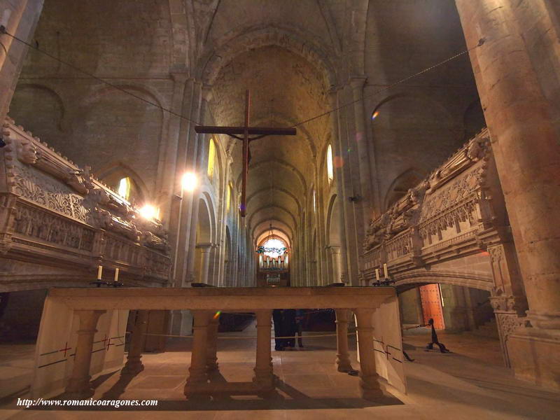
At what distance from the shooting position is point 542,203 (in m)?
3.65

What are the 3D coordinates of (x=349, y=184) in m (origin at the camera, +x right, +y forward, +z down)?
(2.67, 11.37, -0.98)

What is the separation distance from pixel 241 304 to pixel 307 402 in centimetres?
112

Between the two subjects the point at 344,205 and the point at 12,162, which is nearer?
the point at 12,162

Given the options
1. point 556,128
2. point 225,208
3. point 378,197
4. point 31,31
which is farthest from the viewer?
point 225,208

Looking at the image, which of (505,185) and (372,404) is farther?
(505,185)

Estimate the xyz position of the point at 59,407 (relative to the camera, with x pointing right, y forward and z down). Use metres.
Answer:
(-2.03, 2.73, 1.82)

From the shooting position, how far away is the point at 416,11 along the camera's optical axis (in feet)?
40.1

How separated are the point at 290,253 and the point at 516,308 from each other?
39595 mm

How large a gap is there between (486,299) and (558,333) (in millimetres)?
7123

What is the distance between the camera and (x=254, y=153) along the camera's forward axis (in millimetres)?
21312

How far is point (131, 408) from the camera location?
8.87 ft

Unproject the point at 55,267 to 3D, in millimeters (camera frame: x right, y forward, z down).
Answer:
(-3808, 5027, 968)

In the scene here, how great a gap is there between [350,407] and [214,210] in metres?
13.5

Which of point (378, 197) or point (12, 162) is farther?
point (378, 197)

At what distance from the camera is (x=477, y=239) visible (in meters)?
4.75

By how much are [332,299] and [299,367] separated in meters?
1.94

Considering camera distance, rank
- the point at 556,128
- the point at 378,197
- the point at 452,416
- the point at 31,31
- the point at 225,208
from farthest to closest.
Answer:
1. the point at 225,208
2. the point at 378,197
3. the point at 31,31
4. the point at 556,128
5. the point at 452,416

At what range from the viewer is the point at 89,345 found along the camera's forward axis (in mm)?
3102

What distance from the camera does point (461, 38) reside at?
1211cm

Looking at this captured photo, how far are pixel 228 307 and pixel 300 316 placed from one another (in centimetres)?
619

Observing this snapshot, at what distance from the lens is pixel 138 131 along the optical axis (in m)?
11.4

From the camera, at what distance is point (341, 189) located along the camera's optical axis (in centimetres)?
1199
